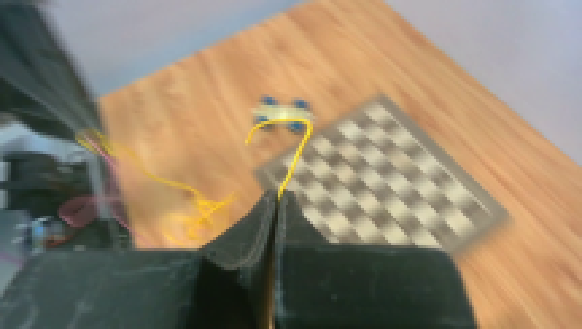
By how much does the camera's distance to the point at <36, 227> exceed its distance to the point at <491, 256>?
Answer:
11.1 cm
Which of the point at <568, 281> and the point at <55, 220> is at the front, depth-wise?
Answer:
the point at <568, 281>
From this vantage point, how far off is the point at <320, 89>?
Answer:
60.6 cm
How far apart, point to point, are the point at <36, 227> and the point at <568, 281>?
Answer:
86.1 cm
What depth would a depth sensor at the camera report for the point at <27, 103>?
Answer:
22.8 cm
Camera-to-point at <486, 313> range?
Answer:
39.6 cm
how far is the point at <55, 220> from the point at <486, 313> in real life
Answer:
68.6 cm
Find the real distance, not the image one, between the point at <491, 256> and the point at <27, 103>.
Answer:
57.0 cm
